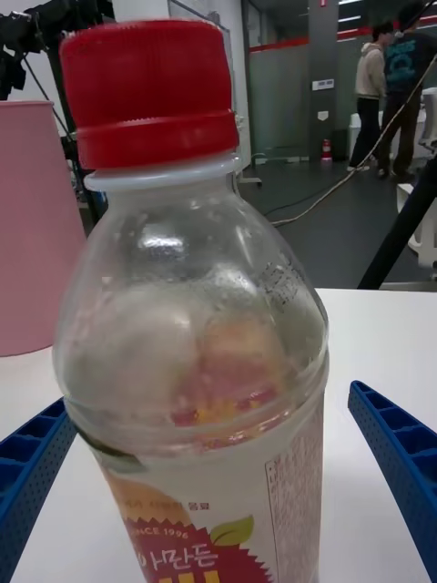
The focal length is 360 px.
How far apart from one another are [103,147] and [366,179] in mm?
5052

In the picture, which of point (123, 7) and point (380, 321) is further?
point (123, 7)

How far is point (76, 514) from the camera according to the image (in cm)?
20.2

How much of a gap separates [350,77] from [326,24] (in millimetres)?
847

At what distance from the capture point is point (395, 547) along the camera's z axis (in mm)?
168

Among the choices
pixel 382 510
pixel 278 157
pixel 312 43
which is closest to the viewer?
pixel 382 510

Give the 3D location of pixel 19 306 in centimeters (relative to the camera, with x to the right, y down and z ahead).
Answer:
(-18.6, 1.2, 33.7)

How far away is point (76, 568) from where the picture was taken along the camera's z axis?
176 mm

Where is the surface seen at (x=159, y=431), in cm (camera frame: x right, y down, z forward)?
(-1.0, 2.5, 6.6)

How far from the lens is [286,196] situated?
13.890ft

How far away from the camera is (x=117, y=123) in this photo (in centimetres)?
6.4

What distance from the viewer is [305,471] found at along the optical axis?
86 mm

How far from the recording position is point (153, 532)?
83 mm

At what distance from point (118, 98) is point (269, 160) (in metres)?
7.163

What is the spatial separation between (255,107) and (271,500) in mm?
7176

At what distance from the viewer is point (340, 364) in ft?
0.948

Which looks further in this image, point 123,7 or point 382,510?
point 123,7

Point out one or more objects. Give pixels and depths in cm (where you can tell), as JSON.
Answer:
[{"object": "PET bottle", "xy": [196, 364], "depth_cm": 6.5}, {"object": "ridged red plastic cap", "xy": [149, 91], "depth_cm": 6.2}, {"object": "smooth printed film label", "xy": [227, 519]}]
